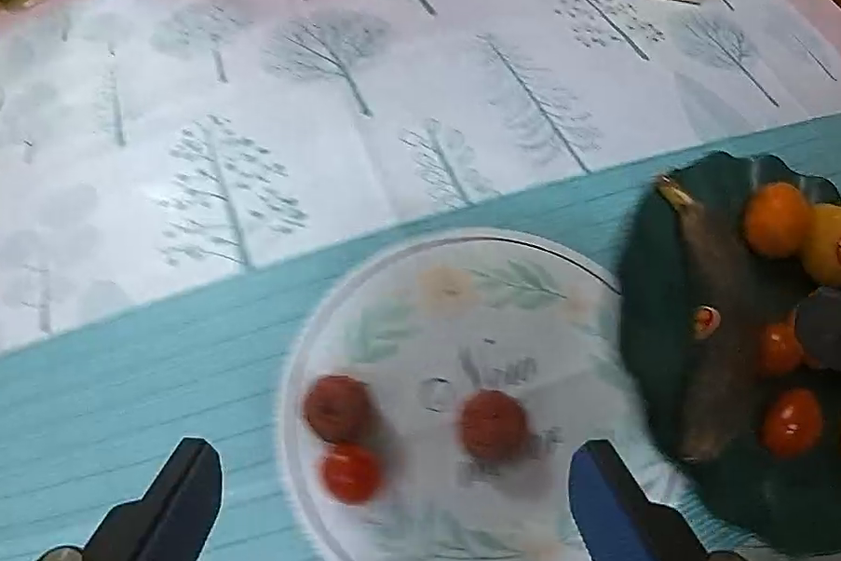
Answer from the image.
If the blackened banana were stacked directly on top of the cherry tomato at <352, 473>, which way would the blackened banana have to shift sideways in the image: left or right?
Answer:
left
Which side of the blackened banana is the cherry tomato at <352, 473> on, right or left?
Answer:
left
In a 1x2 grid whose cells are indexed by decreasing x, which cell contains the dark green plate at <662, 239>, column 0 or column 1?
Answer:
column 0
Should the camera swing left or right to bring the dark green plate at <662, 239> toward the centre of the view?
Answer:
right
